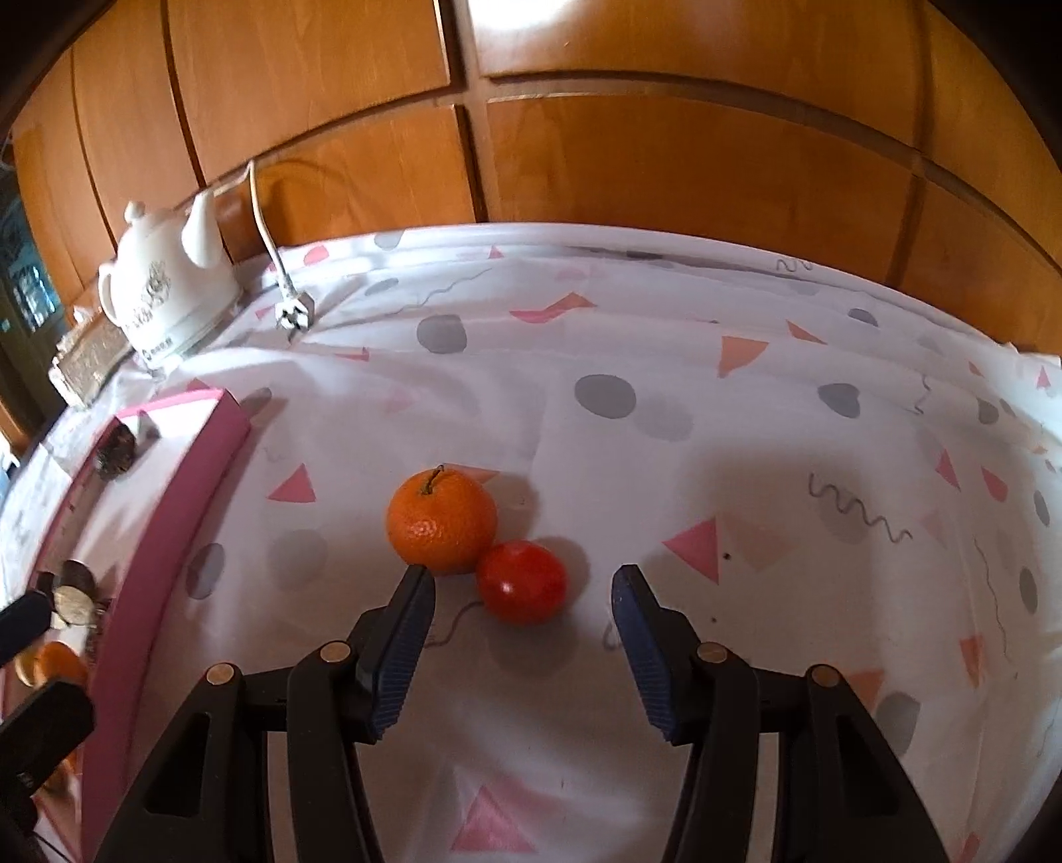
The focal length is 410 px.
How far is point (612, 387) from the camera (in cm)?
19.9
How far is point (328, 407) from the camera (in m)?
0.21
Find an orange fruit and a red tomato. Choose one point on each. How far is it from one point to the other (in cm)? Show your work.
Orange fruit: at (440, 514), depth ≈ 13.0 cm
Red tomato: at (522, 579), depth ≈ 12.5 cm
Difference across the image ≈ 3.3 cm
Depth difference = 13.0 - 12.5 = 0.5 cm
Total distance = √(difference across the image² + depth difference²) = √(3.3² + 0.5²) = 3.3 cm
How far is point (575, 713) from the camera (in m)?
0.11
